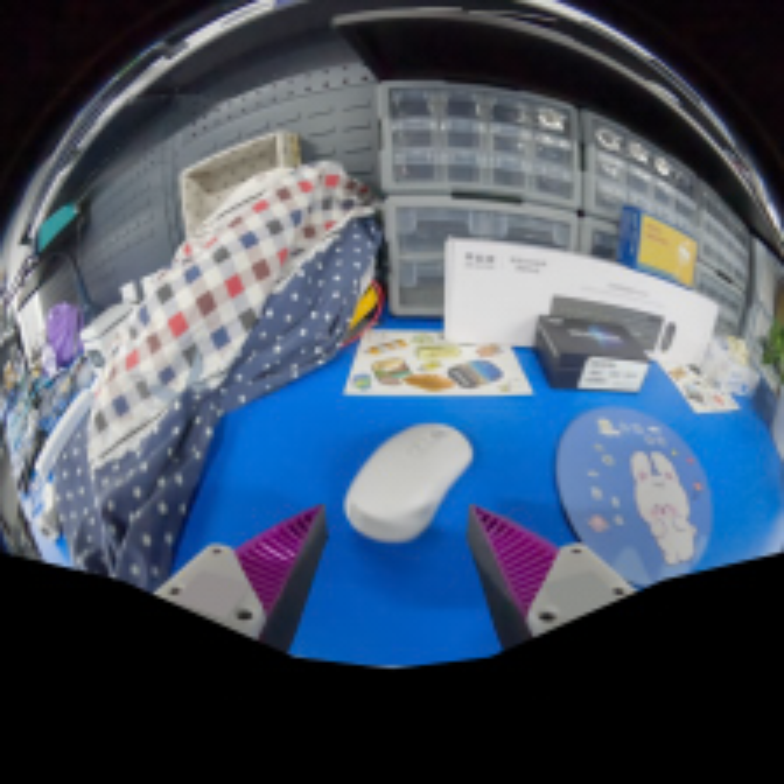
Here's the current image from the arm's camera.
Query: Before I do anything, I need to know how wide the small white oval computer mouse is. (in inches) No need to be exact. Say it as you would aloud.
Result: two inches
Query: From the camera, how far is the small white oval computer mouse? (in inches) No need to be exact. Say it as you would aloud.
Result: eight inches
